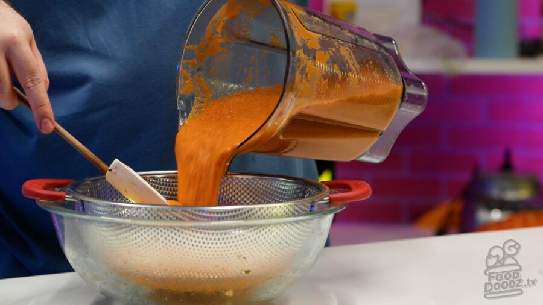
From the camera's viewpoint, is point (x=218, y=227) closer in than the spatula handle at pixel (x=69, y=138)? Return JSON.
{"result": true}

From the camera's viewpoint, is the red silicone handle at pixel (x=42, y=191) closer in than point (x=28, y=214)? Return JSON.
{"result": true}

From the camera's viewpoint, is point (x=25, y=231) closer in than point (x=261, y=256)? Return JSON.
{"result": false}

